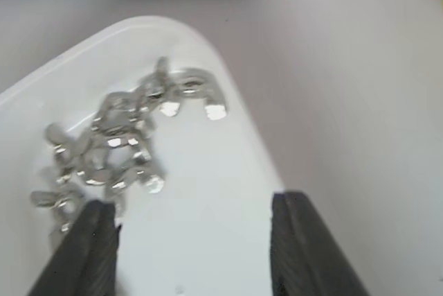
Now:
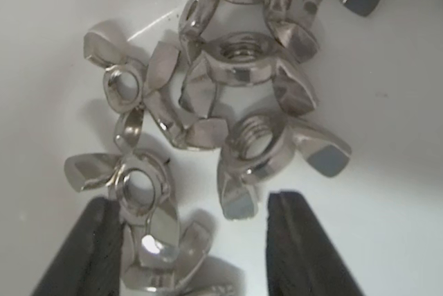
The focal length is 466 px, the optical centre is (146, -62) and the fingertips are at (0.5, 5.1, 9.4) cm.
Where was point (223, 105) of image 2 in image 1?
[109, 162]
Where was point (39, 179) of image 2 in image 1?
[13, 201]
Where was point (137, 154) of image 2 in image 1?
[68, 191]
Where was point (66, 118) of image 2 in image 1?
[31, 176]
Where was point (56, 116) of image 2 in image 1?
[27, 175]
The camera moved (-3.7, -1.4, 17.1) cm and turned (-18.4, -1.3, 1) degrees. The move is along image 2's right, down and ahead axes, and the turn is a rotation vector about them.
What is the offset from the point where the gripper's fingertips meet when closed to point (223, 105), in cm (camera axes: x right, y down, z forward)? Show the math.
In image 1: (109, 162)
Lens distortion: small, but non-square pixels can throw off triangulation
Depth ~ 13.9 cm
Right of the camera ~ 2.3 cm
Down from the camera ~ 4.6 cm
From the fingertips = (right, down, depth) - fingertips = (2.3, 4.6, 13.9) - (0.5, 5.1, 9.4) = (1.8, -0.5, 4.5) cm
Between the fingers? no
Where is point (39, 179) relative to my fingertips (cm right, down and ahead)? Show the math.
In image 1: (13, 201)
Lens distortion: small, but non-square pixels can throw off triangulation
Depth ~ 13.3 cm
Right of the camera ~ -3.1 cm
Down from the camera ~ 6.4 cm
From the fingertips = (right, down, depth) - fingertips = (-3.1, 6.4, 13.3) - (0.5, 5.1, 9.4) = (-3.6, 1.3, 3.9) cm
Between the fingers? no
